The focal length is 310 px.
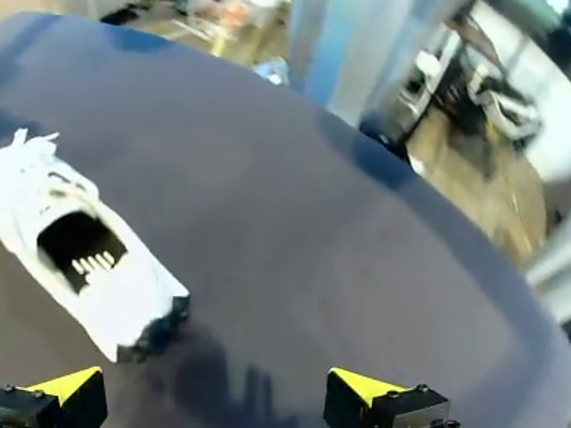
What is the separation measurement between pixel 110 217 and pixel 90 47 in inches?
17.85

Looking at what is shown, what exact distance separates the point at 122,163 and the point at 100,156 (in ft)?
0.109

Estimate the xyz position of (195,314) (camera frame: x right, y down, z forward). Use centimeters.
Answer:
(-7.8, 8.8, 25.3)

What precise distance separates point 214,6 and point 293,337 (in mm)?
2397

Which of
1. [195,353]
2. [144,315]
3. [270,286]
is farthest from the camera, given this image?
[270,286]

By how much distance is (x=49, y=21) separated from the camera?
1.603 ft

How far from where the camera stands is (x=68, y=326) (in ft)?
0.705

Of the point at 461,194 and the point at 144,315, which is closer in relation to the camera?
the point at 144,315

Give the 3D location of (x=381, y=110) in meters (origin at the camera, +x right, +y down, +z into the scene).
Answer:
(0.273, -0.285, 0.797)

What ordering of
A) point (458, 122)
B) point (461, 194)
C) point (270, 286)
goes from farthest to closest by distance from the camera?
point (458, 122) > point (461, 194) > point (270, 286)

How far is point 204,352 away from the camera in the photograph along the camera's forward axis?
0.780 ft

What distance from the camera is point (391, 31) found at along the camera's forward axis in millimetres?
562

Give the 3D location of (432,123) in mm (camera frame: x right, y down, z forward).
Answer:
(1035, -634, 1913)

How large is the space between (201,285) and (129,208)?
112 millimetres

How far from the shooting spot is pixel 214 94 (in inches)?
15.88

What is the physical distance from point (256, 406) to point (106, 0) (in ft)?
8.718

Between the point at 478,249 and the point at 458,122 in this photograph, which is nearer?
the point at 478,249

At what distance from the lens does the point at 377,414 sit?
7.8 cm

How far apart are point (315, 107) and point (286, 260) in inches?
9.55

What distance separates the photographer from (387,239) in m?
0.344

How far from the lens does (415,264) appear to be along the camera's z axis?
1.105 feet

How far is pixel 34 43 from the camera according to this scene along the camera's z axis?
17.01 inches

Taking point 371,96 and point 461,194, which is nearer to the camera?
point 371,96
